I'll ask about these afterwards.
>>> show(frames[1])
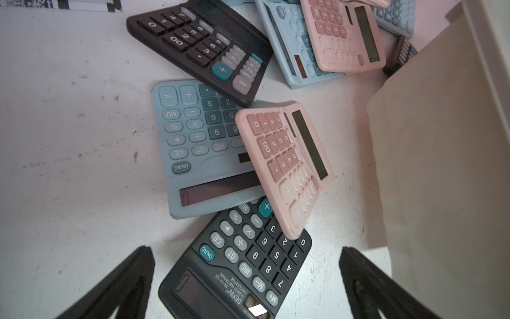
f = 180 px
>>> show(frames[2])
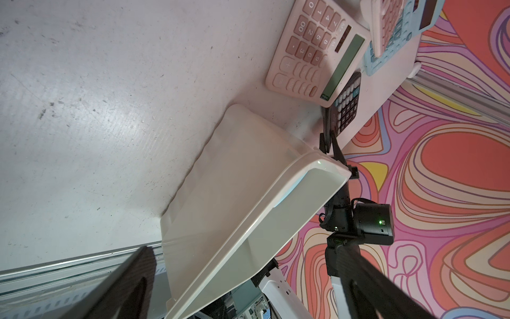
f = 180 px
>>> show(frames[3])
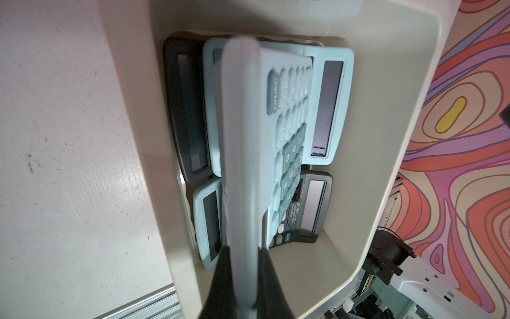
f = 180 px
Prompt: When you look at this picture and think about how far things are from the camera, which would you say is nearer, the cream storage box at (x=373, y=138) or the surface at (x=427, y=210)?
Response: cream storage box at (x=373, y=138)

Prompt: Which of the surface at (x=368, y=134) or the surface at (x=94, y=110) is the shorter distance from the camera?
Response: surface at (x=94, y=110)

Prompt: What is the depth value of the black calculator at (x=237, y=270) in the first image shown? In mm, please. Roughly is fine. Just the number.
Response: 186

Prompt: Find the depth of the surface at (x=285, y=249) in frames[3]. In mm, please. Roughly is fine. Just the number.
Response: 277

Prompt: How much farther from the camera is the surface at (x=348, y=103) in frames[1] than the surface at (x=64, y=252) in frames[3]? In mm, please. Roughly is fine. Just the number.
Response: 108

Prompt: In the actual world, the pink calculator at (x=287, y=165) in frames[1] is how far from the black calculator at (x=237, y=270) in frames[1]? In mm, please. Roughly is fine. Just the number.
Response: 115

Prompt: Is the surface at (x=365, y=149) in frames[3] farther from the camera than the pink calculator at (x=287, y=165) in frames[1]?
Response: yes

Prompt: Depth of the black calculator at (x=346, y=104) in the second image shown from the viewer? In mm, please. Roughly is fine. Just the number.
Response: 414

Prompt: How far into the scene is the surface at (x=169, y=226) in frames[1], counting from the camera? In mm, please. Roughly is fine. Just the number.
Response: 192

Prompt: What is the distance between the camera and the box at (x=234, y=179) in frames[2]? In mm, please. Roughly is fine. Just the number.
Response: 200

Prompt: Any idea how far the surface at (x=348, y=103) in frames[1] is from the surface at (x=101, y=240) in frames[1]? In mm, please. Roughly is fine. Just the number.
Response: 369

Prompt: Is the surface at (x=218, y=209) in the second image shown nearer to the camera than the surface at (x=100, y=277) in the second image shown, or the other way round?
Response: surface at (x=218, y=209) in the second image shown

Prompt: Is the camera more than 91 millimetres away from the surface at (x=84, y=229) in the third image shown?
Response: yes

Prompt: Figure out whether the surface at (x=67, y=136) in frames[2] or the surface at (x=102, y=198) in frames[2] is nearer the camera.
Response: surface at (x=67, y=136) in frames[2]

